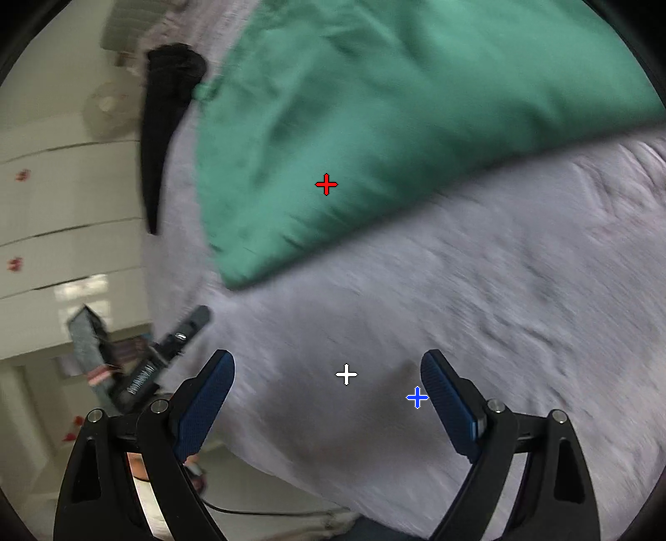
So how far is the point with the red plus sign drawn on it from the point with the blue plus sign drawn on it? Approximately 13.4 centimeters.
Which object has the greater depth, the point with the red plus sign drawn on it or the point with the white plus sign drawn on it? The point with the white plus sign drawn on it.
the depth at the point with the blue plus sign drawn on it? Approximately 13.8 centimeters.
